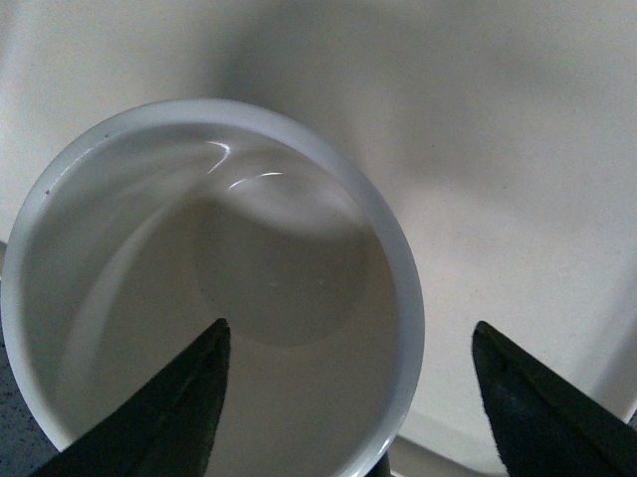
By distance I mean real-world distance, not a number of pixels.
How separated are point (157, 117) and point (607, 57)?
15.8cm

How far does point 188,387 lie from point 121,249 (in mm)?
64

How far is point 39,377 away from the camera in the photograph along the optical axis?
89mm

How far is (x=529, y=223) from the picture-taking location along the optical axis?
0.498 feet

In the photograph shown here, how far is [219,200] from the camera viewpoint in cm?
16.3

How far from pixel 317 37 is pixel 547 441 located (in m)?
0.150

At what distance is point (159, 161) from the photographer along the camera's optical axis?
0.350 ft

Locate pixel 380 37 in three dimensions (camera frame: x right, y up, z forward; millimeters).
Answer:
(24, 80, 152)

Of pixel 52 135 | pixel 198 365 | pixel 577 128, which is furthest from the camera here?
pixel 52 135

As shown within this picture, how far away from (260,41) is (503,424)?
0.154 meters

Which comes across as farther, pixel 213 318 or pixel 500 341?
pixel 213 318

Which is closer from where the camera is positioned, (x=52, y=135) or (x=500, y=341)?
(x=500, y=341)

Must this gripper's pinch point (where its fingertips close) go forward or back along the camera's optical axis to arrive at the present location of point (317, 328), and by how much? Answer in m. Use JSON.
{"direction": "forward", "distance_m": 0.062}

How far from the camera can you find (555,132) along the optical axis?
14.8cm

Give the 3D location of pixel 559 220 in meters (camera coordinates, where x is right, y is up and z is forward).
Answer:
(0.092, 0.009, 0.151)

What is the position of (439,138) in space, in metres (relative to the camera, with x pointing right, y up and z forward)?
(0.047, 0.041, 0.153)

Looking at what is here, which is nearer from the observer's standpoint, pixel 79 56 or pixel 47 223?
pixel 47 223

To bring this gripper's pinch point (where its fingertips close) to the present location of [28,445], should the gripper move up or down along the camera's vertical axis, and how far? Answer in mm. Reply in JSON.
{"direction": "down", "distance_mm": 77}

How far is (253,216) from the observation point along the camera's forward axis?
0.163 m

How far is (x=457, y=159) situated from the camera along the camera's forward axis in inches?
6.01

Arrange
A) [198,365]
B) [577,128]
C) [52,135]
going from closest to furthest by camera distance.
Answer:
[198,365] < [577,128] < [52,135]

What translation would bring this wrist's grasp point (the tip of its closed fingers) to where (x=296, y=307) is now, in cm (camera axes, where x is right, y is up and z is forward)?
(-1.7, -0.4, 6.3)

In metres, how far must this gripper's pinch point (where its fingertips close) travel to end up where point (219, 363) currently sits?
0.033

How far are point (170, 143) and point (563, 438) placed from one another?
0.336ft

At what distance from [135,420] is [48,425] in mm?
38

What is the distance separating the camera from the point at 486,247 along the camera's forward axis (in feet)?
0.506

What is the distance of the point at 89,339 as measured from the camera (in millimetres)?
108
